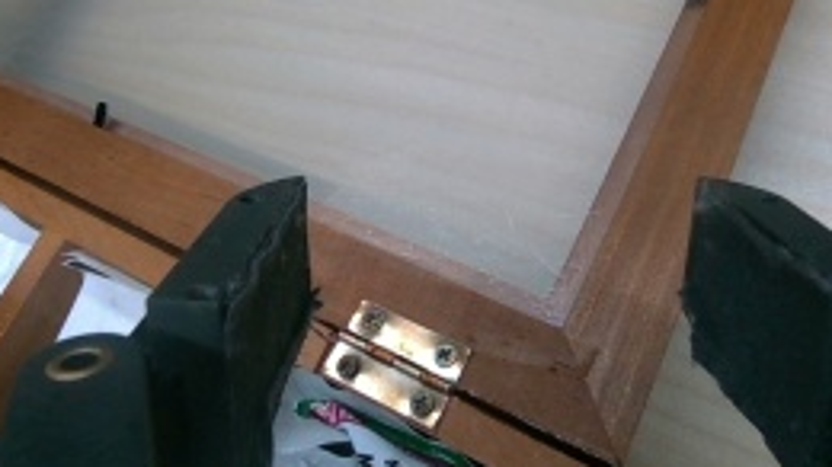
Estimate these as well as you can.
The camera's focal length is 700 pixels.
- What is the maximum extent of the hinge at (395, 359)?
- Physically, the hinge at (395, 359) is about 0.023 metres in length.
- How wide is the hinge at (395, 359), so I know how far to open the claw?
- The hinge at (395, 359) is approximately 0.015 metres in width.
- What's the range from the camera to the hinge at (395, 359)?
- The hinge at (395, 359) appears at a camera distance of 0.126 metres.
